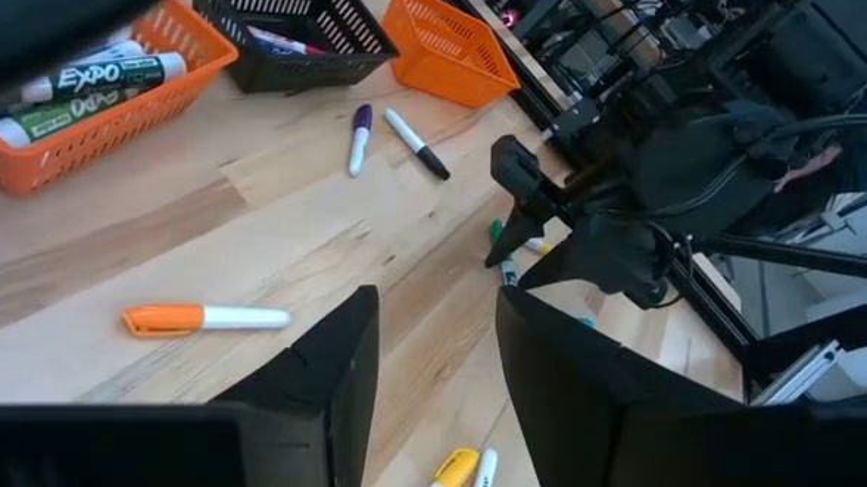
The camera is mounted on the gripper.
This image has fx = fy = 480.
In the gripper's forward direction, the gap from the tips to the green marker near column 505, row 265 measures 0.312 meters.
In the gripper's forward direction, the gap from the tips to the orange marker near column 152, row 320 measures 0.112 meters.
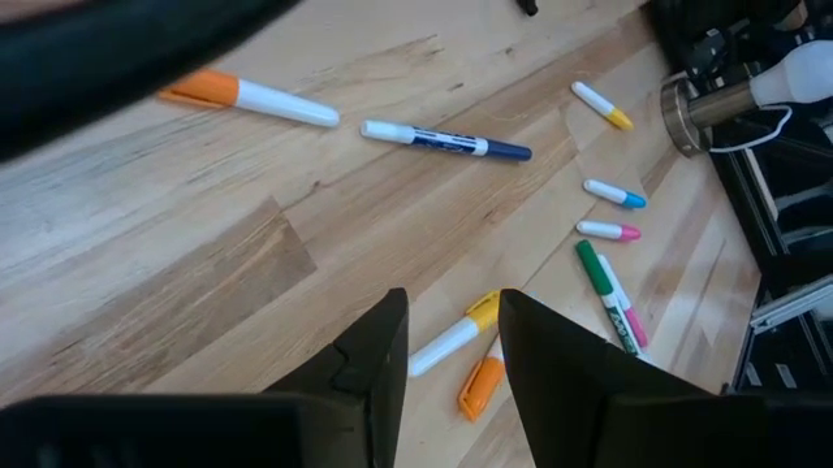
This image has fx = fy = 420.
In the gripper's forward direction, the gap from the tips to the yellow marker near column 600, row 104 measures 0.314 meters.
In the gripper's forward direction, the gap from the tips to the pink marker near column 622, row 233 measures 0.246 meters.
